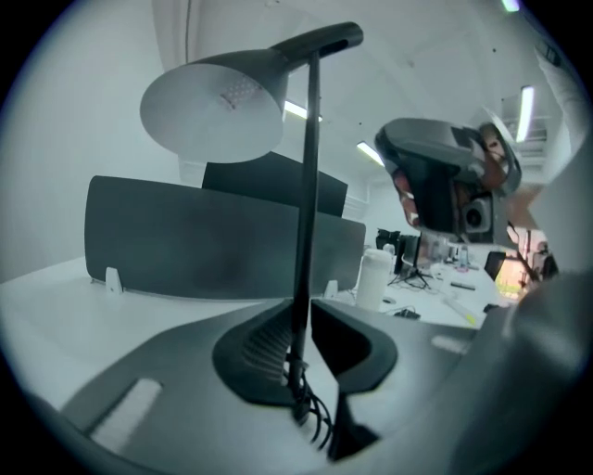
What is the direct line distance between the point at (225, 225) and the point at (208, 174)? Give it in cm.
The distance is about 23.2 centimetres.
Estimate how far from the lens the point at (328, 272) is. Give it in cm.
About 41.7 centimetres from the camera.
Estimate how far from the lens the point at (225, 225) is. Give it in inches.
The camera is 11.2 inches from the point at (225, 225).
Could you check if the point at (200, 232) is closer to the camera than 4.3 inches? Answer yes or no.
no
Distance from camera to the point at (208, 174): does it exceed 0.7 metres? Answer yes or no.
no
